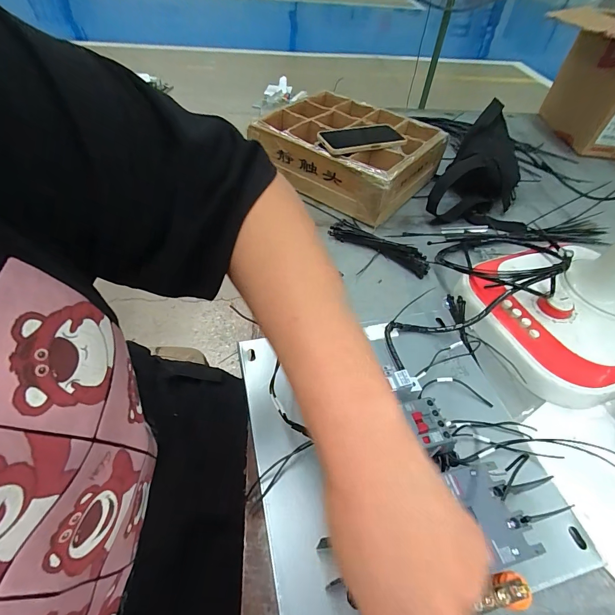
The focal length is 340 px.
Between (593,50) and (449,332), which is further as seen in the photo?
(593,50)

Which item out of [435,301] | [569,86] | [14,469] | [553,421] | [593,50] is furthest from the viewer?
[569,86]

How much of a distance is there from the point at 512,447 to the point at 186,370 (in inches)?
16.46

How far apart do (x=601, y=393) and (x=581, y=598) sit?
0.224 metres

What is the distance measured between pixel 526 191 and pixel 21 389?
3.111 ft

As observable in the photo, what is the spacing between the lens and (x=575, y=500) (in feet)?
1.201

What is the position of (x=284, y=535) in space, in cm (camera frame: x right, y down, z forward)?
(-2.2, 21.9, 33.0)

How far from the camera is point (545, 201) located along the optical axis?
2.544ft

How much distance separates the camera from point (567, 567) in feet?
1.060

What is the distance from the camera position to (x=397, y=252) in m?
0.608

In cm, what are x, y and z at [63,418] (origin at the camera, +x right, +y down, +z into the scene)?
(-11.4, 5.2, 16.0)

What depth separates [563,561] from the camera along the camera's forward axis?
325 millimetres

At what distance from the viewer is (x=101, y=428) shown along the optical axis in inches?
7.02

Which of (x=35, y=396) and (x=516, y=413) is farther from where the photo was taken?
(x=516, y=413)

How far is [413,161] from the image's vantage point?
0.648 meters

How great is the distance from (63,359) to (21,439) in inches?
1.43

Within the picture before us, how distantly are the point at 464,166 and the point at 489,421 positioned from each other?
45.8 cm

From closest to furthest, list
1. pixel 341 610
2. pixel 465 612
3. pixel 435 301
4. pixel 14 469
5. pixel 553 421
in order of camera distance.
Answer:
1. pixel 14 469
2. pixel 465 612
3. pixel 341 610
4. pixel 553 421
5. pixel 435 301

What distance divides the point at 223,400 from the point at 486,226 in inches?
23.41

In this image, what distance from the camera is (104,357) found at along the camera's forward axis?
18.4 cm

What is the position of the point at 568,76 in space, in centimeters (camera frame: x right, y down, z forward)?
(73.4, -65.0, 96.9)

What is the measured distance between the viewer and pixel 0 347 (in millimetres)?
143

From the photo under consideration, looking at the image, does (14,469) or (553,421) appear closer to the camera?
(14,469)
